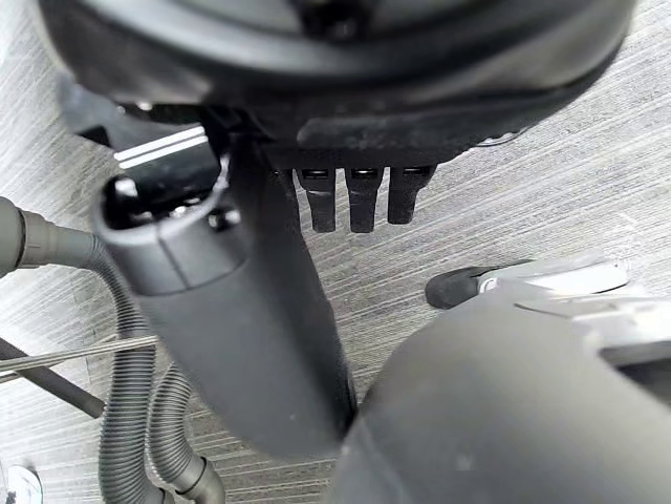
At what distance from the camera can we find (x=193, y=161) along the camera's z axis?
0.053 meters

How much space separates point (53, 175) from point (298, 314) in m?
1.298

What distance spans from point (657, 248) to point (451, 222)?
299 millimetres

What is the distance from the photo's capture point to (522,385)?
0.090 meters

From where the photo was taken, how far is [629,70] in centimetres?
47.7

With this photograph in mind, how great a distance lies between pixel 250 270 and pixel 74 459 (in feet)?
4.432

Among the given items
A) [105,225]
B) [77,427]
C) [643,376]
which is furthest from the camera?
[77,427]

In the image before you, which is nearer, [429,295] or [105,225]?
[105,225]

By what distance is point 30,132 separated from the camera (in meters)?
1.041

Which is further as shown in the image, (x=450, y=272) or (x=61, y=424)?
(x=61, y=424)

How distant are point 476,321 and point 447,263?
1.544 feet

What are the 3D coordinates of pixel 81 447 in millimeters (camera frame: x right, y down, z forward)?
(-779, 577, 942)

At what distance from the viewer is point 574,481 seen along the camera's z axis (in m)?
0.066

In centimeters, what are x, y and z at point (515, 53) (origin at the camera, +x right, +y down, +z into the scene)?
(2.4, -2.8, 4.4)

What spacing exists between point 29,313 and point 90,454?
0.489 metres

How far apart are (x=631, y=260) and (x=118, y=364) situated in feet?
2.323

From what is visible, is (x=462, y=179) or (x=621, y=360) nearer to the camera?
(x=621, y=360)

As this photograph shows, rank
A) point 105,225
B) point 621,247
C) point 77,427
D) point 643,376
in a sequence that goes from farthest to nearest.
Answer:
point 77,427, point 621,247, point 643,376, point 105,225

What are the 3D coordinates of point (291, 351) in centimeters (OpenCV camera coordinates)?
(-1.0, 2.0, 6.5)

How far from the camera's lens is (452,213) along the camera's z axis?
57.1 centimetres

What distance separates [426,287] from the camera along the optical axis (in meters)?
0.587

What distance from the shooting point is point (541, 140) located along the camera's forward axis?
52.1cm

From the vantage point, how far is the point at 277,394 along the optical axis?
2.71 inches
